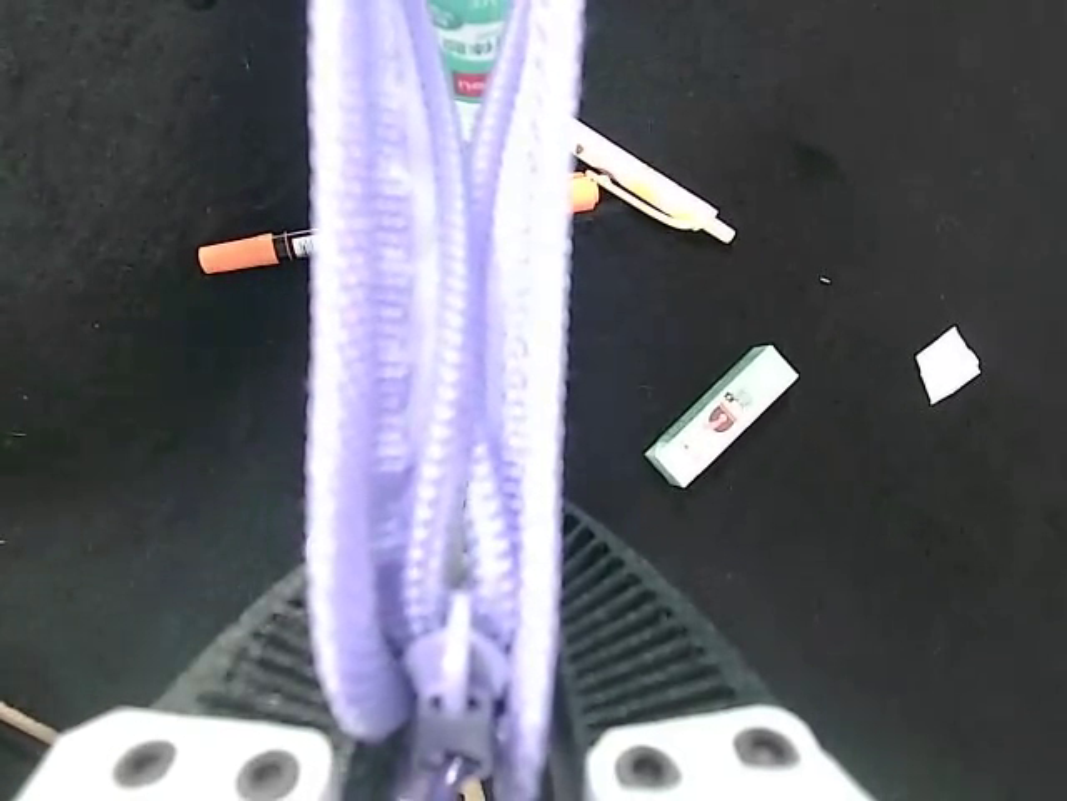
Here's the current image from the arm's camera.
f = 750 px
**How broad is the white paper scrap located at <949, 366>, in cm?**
About 2.4 centimeters across.

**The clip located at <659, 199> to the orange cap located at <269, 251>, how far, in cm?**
About 14.3 centimeters.

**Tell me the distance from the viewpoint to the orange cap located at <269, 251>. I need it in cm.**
About 27.2 centimeters.

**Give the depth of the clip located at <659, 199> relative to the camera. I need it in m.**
Close to 0.279 meters.

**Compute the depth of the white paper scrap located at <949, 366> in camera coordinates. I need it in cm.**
The white paper scrap located at <949, 366> sits about 29.7 centimeters away.

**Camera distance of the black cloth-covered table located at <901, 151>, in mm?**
Close to 296 millimeters.

